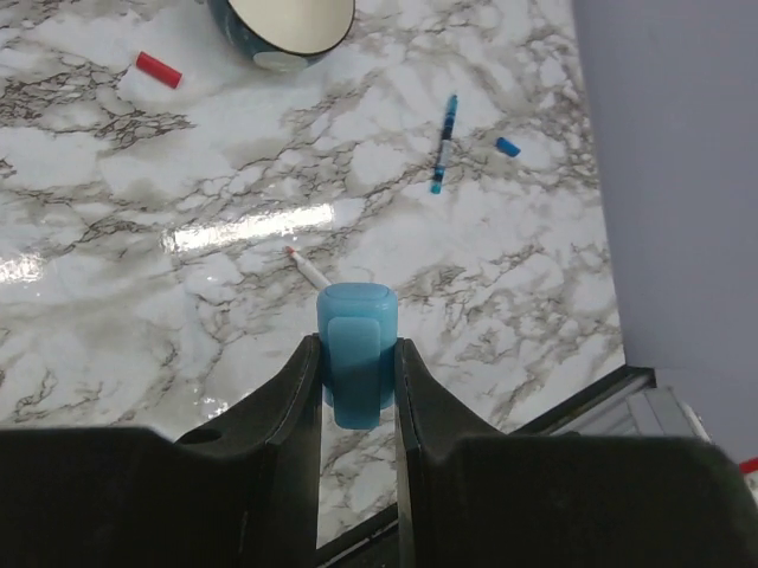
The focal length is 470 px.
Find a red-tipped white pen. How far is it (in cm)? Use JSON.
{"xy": [309, 271], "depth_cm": 40.7}
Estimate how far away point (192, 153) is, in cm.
36.1
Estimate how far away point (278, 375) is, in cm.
10.7
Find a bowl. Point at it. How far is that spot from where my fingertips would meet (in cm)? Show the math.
Where the fingertips would meet: pixel (362, 348), depth ≈ 14.9 cm
Bowl: pixel (282, 34), depth ≈ 36.4 cm
Ahead = object depth - fingertip depth = 36.4 - 14.9 = 21.5 cm
Right of the fingertips ≈ -7.3 cm
Down from the fingertips ≈ -22.0 cm
Straight-line distance = sqrt(ahead^2 + right^2 + down^2) = sqrt(21.5^2 + (-7.3)^2 + (-22.0)^2) = 31.6 cm
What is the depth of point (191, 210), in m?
0.359
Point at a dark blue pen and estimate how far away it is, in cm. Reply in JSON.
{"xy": [443, 154], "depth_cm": 49.8}
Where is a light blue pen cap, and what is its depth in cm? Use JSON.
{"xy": [357, 310], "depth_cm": 12.8}
